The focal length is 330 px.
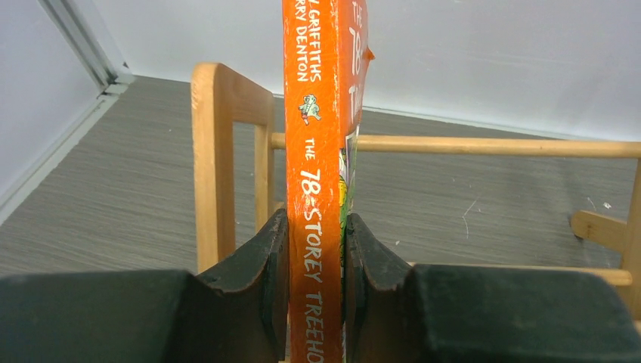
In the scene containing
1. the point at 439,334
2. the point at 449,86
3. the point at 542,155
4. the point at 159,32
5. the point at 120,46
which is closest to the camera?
the point at 439,334

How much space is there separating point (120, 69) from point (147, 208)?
325 mm

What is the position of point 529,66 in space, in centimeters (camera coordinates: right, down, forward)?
(26.9, -15.0, 41.5)

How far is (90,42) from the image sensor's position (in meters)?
0.53

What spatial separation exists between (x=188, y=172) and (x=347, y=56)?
1.191 feet

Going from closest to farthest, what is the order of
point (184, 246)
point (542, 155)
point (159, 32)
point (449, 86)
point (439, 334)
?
1. point (439, 334)
2. point (542, 155)
3. point (184, 246)
4. point (449, 86)
5. point (159, 32)

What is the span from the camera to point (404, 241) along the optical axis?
36.6cm

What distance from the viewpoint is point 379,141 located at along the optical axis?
11.39 inches

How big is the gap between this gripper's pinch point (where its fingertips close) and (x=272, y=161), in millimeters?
152

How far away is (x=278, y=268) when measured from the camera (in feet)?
0.32

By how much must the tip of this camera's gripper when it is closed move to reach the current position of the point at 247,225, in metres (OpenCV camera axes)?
(-0.083, 0.032, 0.234)

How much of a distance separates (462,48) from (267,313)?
1.447ft

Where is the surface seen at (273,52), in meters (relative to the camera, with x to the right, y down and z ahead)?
(-0.070, -0.195, 0.485)

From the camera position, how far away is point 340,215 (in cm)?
12.2

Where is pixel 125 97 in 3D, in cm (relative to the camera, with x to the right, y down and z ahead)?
(-31.7, -14.0, 52.9)

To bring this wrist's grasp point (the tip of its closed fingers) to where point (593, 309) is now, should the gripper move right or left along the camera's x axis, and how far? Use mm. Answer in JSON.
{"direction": "right", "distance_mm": 29}

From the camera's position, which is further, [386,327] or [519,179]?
[519,179]

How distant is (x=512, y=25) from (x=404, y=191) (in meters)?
0.23

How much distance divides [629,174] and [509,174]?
6.00 inches

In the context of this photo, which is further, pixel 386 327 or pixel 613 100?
pixel 613 100

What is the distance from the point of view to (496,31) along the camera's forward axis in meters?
0.39

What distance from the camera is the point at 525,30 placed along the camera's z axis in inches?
15.09

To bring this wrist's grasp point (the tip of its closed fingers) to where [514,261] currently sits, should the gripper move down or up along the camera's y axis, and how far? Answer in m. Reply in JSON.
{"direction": "down", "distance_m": 0.066}

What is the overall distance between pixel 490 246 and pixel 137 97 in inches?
22.01

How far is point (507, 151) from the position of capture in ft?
0.93

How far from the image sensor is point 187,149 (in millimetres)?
458

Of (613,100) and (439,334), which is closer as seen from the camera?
(439,334)
